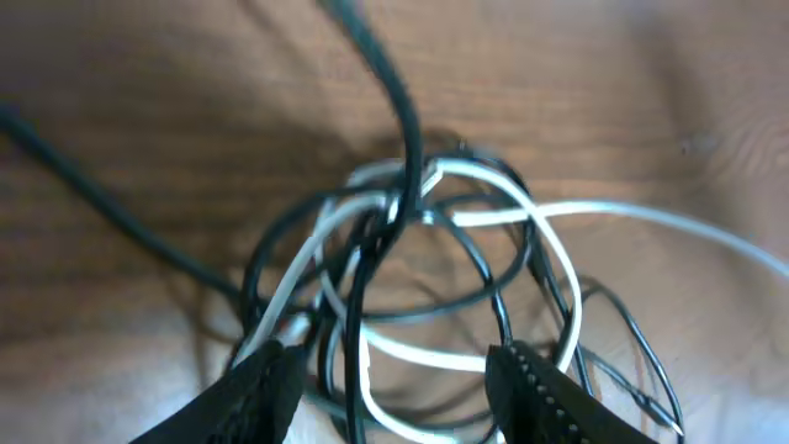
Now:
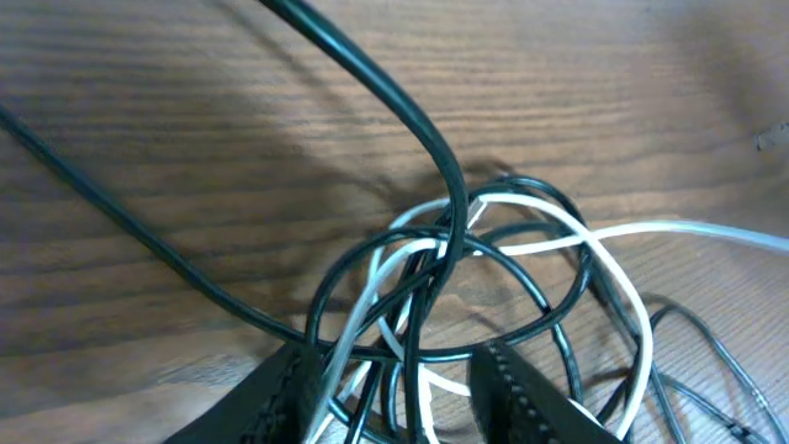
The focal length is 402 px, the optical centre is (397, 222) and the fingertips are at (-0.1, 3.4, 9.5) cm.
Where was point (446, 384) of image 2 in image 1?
[384, 346]
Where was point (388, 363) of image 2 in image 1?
[328, 322]
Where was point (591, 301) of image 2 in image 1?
[527, 277]
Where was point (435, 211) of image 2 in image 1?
[388, 175]
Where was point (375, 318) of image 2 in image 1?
[318, 278]
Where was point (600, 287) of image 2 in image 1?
[538, 264]
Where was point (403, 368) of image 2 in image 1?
[344, 330]
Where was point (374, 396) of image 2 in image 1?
[312, 356]
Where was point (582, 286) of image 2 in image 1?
[523, 262]
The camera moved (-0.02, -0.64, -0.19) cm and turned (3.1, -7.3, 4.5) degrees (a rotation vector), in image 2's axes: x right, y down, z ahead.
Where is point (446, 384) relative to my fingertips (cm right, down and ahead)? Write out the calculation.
Match in image 1: (384, 346)
Lens distortion: small, but the parallax is too slight for a reliable depth
Depth by eye ≈ 16.2 cm
Right of the camera = (x - centre x) × depth / focal length = (446 - 397) × 16.2 / 402 = 2.0 cm
Down from the camera = (y - centre y) × depth / focal length = (384 - 222) × 16.2 / 402 = 6.5 cm
Offset = (right, down, depth) - fingertips = (2.0, 6.5, 16.2) - (-0.1, 3.4, 9.5) = (2.1, 3.1, 6.7) cm
Between the fingers? no
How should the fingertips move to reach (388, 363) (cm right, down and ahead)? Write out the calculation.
Match in image 1: (328, 322)
Lens distortion: small
Without the rotation = (328, 322) rotated by (-3.1, 7.3, -4.5) degrees = (388, 347)
Parallax in y = 347 - 363 = -16 px
Pixels from centre = 347 - 222 = 125 px
Depth = (focal length × move down - pixels from centre × move ahead) / parallax = (402 × (-0.64) - 125 × (-0.19)) / (-16) = (-257.28 - (-23.75)) / (-16) = -233.53 / (-16) = 14.6 cm
Right of the camera = (x - centre x) × depth / focal length = (388 - 397) × 14.6 / 402 = -0.3 cm
Down from the camera = (y - centre y) × depth / focal length = (363 - 222) × 14.6 / 402 = 5.1 cm
Offset = (right, down, depth) - fingertips = (-0.3, 5.1, 14.6) - (-0.1, 3.4, 9.5) = (-0.2, 1.7, 5.1) cm
Between the fingers? no
